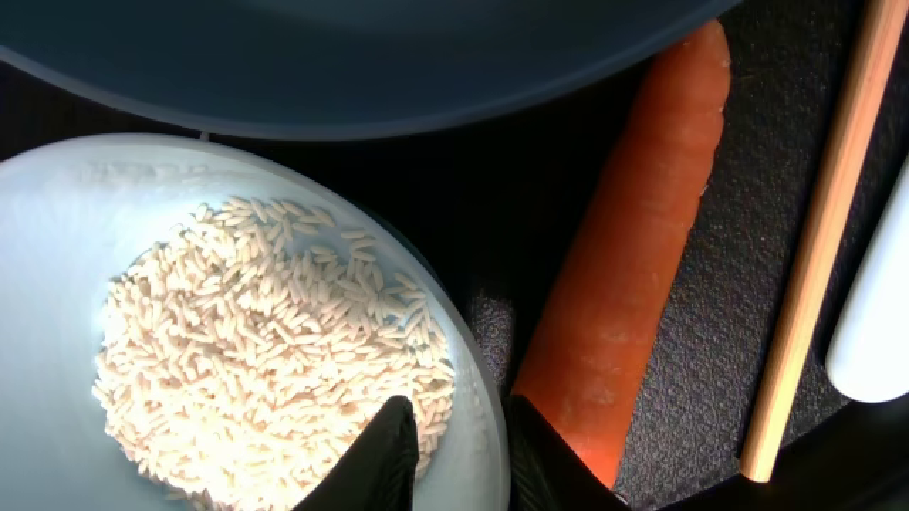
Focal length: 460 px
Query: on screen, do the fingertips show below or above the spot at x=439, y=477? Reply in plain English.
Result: The fingertips appear above the spot at x=439, y=477 in the image.
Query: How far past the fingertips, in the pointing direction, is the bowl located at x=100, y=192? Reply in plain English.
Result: 23 millimeters forward.
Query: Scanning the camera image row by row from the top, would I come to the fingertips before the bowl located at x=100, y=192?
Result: No.
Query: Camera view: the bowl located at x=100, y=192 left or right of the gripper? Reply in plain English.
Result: Left, I think.
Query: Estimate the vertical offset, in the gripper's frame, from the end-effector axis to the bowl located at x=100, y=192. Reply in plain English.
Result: A correction of 41 millimeters up.
